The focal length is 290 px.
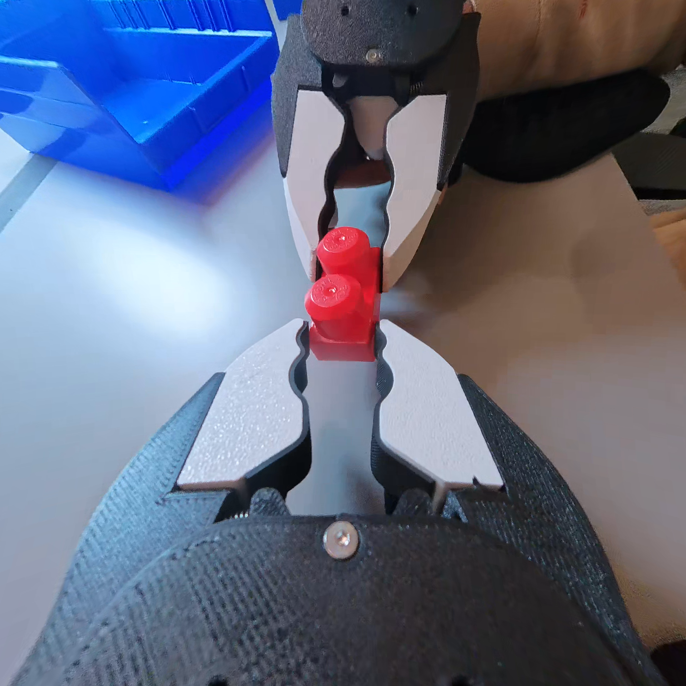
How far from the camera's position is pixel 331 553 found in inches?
1.94

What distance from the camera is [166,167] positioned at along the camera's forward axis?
256 millimetres

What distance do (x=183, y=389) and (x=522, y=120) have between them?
327 millimetres

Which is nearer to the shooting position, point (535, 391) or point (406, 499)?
point (406, 499)

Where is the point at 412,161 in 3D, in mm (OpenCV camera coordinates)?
(33, -88, 139)

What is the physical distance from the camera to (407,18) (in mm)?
127

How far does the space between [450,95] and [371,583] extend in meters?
0.18

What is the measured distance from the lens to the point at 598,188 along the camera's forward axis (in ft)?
0.70

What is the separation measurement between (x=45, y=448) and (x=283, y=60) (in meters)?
0.26

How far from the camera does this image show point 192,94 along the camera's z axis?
25.6cm

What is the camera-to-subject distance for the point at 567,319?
17.1 centimetres

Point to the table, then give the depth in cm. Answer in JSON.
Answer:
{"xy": [111, 297], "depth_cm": 23.0}

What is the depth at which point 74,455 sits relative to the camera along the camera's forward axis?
0.17m

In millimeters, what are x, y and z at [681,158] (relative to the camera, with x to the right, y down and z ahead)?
(371, -202, 315)

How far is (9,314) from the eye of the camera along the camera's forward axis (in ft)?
0.77

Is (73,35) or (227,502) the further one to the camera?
(73,35)

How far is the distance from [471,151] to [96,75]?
1.701 ft
